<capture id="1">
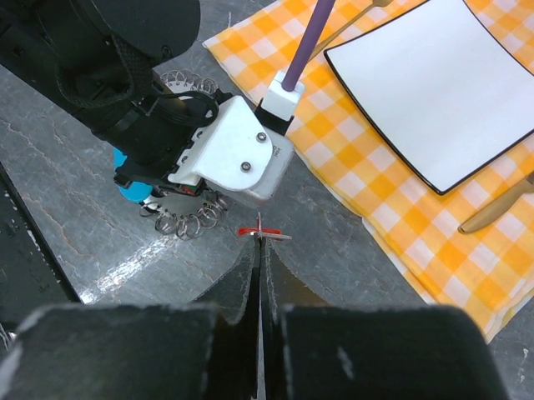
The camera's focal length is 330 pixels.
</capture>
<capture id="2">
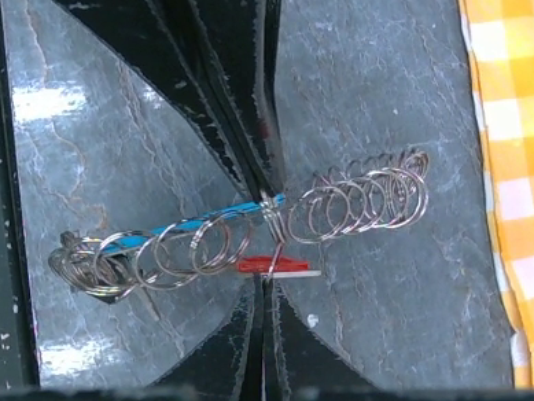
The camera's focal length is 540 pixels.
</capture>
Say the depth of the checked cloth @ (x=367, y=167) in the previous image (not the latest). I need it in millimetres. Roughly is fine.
363
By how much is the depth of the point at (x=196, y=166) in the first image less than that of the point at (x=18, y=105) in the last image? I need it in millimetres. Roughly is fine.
111
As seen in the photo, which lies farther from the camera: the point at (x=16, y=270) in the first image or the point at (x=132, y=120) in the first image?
point at (x=16, y=270) in the first image
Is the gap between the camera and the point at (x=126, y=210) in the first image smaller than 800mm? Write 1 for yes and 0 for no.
1
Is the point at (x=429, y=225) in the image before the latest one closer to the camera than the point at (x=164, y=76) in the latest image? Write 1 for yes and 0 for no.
0
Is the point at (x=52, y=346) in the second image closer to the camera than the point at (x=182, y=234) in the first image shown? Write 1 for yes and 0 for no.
1
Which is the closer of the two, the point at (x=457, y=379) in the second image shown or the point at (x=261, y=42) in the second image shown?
point at (x=261, y=42) in the second image shown
